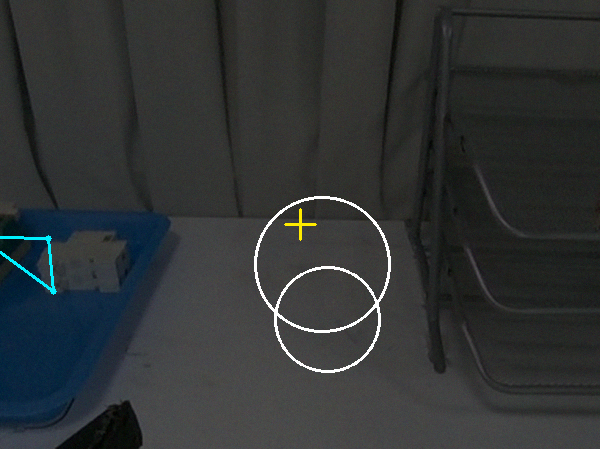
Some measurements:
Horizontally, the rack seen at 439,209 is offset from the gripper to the right.
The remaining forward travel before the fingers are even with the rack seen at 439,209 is 39.4 centimetres.
